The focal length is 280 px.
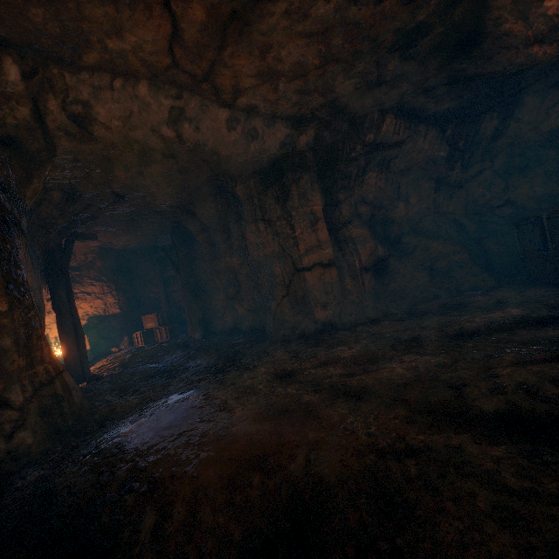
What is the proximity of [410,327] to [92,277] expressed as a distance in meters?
12.5

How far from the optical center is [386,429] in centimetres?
241

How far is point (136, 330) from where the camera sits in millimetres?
12953

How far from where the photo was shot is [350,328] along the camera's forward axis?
257 inches

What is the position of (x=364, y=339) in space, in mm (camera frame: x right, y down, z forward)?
(1677, 1178, 5504)

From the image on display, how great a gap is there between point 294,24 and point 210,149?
2670 millimetres

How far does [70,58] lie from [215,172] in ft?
11.1

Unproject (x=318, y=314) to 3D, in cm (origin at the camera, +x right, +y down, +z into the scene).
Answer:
(95, 87, 684)

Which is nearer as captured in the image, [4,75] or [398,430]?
[398,430]

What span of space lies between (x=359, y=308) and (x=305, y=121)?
4707 millimetres

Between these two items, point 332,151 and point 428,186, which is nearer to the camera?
point 332,151

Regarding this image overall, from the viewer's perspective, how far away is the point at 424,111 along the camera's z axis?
758 centimetres

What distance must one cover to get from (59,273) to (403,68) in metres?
9.58

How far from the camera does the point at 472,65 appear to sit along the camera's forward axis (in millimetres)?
5699

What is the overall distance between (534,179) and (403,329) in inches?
318

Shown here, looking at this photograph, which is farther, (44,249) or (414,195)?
(414,195)

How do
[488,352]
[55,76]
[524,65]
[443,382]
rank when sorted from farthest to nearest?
[524,65], [55,76], [488,352], [443,382]

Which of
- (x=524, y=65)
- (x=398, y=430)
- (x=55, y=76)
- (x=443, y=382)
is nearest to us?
(x=398, y=430)

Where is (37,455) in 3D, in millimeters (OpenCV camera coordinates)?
(-3066, 2226, 3535)

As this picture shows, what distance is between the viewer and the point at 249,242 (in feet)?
27.3

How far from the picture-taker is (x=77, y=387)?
4465mm

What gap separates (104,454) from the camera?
2.85 meters

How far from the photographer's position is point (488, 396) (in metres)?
2.51
